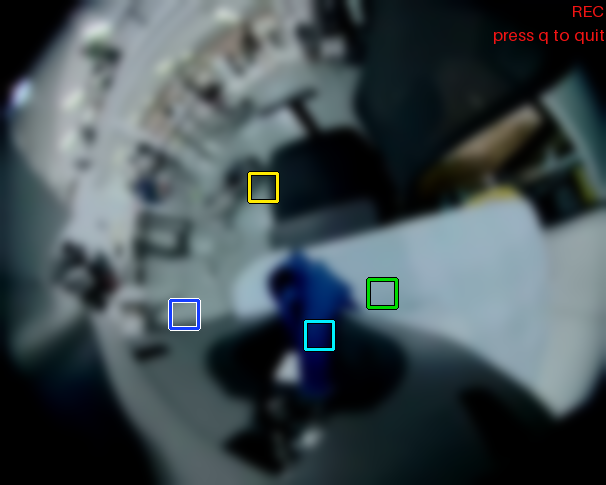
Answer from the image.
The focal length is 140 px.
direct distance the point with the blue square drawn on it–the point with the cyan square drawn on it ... 214 cm
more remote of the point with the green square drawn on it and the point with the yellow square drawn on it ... The point with the yellow square drawn on it
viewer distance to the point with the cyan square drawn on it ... 8 cm
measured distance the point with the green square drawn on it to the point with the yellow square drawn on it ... 129 cm
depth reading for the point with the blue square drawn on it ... 131 cm
